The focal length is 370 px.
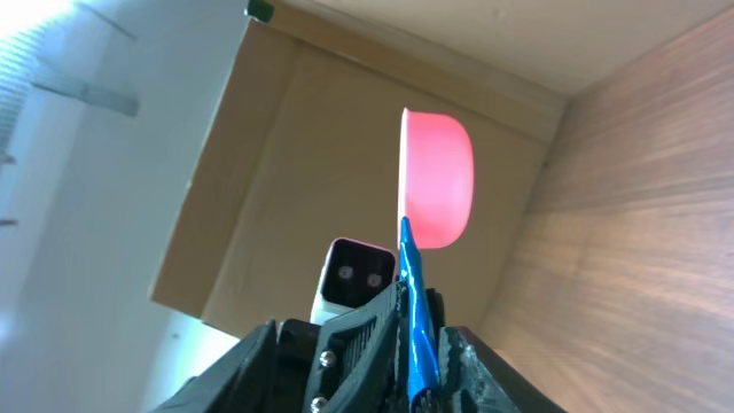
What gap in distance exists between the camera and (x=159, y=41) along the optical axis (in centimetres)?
215.1

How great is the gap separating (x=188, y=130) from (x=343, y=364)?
2283 mm

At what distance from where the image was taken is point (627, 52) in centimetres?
61.2

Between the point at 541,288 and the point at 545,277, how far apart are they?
0.02m

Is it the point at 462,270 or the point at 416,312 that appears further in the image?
the point at 462,270

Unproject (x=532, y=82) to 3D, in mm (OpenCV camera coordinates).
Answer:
(373, -272, 813)

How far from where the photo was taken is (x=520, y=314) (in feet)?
2.22

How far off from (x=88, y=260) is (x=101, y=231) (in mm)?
187

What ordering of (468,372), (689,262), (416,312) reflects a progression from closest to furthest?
(468,372) → (416,312) → (689,262)

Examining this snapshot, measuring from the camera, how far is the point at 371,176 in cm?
82.3

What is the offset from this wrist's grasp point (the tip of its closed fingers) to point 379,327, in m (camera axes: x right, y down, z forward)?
(0.006, 0.006, 0.031)

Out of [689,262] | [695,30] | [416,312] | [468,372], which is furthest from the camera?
[695,30]

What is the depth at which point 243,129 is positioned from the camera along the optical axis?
0.84m

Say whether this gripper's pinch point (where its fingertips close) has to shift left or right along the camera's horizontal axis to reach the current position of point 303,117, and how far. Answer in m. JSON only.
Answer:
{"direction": "left", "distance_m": 0.133}

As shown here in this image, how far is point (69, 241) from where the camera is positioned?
2.12 m

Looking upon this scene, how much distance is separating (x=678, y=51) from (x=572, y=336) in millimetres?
433

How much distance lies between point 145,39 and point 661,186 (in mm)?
2539

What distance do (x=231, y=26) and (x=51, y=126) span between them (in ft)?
3.56

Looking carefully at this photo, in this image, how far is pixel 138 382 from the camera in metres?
2.14

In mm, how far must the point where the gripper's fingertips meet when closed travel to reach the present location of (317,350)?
90

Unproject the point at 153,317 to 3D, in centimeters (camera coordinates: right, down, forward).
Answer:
(-121.6, 64.6, 213.7)

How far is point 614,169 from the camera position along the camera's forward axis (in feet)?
1.86

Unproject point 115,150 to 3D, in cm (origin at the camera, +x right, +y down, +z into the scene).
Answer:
(-143.8, -31.8, 213.9)

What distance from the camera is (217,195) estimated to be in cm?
84.0

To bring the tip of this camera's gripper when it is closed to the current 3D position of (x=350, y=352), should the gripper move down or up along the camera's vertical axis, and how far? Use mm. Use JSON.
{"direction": "down", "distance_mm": 31}

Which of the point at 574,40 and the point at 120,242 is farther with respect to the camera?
the point at 120,242

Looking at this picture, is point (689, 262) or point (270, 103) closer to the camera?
point (689, 262)
